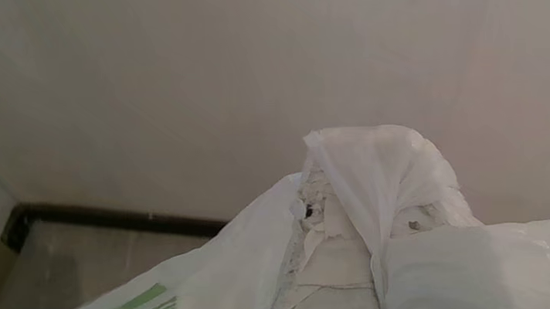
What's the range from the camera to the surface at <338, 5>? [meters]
0.433 meters
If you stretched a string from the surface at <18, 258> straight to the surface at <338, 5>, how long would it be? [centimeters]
68.6 centimeters
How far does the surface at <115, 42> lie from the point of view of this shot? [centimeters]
51.5 centimeters
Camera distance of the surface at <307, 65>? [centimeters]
49.4 centimeters
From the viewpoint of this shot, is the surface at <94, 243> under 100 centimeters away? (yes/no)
yes
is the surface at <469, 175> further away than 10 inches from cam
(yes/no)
yes
